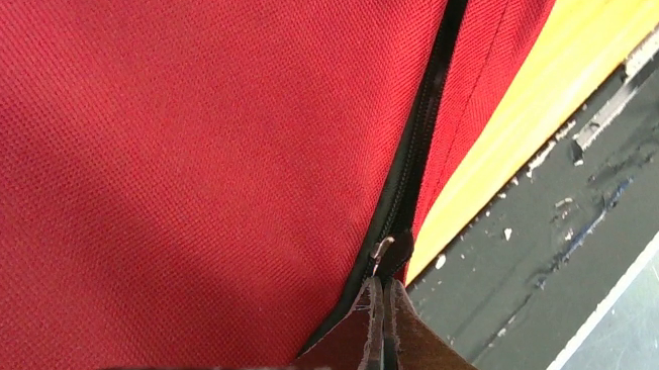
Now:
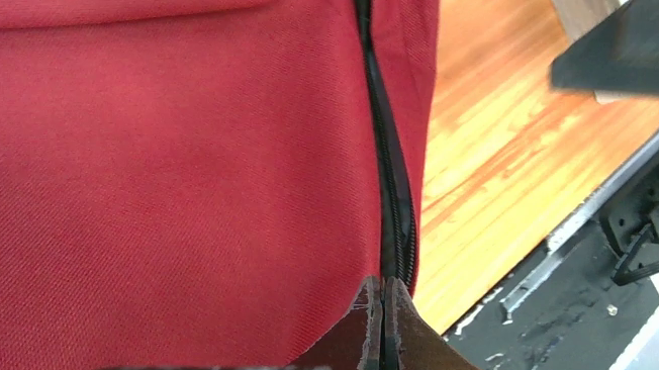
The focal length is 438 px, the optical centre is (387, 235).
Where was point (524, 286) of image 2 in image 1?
[595, 122]
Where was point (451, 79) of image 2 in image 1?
out of view
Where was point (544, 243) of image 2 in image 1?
[621, 67]
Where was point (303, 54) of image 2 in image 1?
out of view
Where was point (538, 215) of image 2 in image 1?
[617, 33]
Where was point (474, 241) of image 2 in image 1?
[549, 62]
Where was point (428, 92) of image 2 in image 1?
out of view
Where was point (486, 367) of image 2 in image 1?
[555, 213]
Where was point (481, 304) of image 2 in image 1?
[553, 141]
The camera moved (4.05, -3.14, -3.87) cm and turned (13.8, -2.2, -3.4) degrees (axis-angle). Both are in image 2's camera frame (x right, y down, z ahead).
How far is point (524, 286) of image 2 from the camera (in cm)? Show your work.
Match in image 1: (595, 122)
Lens distortion: small
With the camera's turn undone = (595, 122) rotated by (-13.8, 2.2, 3.4) degrees = (613, 242)
Parallax in x = 613 − 524 = 89 px
Pixels from centre = 613 − 387 = 226 px
Depth = (focal length × move right − pixels from centre × move ahead) ÷ parallax = (438 × 4.05 − 226 × (-3.87)) ÷ 89 = (1773.9 − (-874.62)) ÷ 89 = 2648.52 ÷ 89 = 29.8 cm
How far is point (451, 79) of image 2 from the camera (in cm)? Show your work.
Match in image 1: out of view, so can't triangulate
Estimated depth ≈ 25.6 cm
